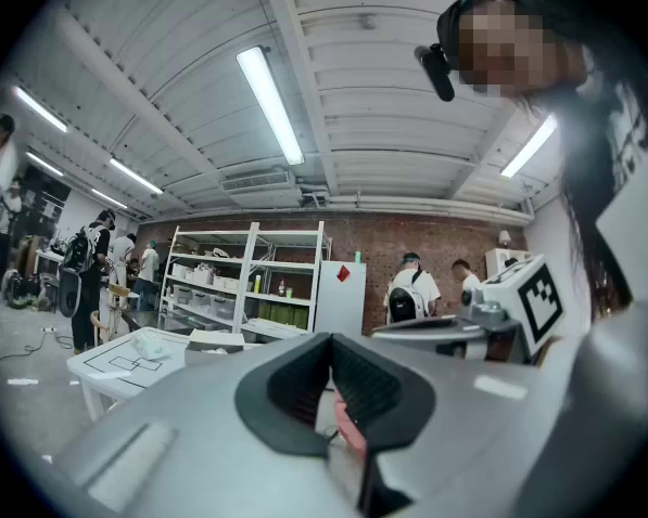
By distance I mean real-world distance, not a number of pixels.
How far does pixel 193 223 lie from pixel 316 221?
10.743 feet

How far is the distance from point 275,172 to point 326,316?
2076mm

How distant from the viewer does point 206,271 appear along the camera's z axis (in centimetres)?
231.4

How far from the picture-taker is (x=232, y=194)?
2.60m

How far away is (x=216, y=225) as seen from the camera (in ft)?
10.84

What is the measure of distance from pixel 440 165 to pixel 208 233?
3.77 meters

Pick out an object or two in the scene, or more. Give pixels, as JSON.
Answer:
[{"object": "table", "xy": [128, 361]}]

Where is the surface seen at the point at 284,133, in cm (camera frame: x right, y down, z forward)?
(-37.6, -119.3, 130.4)

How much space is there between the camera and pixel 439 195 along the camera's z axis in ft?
8.06

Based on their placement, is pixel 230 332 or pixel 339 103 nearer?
pixel 339 103

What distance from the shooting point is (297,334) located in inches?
72.92

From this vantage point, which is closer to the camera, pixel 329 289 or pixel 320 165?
pixel 329 289

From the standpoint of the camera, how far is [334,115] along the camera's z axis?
141.1cm

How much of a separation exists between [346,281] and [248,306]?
157.7 cm

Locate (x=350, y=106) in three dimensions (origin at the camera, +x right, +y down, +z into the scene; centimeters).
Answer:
(26.4, -156.2, 128.9)

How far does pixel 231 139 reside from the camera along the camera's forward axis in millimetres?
1736

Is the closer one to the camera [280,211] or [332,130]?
[332,130]

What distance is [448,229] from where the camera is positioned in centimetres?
234.4
